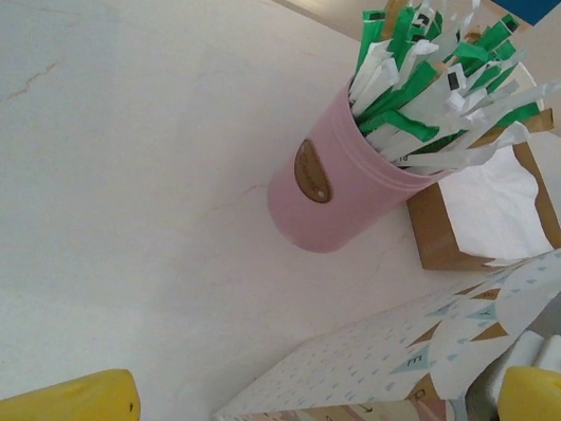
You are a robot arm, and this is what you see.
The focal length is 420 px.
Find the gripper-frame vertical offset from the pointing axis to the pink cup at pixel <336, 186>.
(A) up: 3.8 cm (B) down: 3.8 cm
B
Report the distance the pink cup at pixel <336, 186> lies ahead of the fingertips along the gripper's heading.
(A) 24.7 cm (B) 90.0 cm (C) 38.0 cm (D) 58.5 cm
A
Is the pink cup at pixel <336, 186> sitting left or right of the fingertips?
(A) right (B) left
A
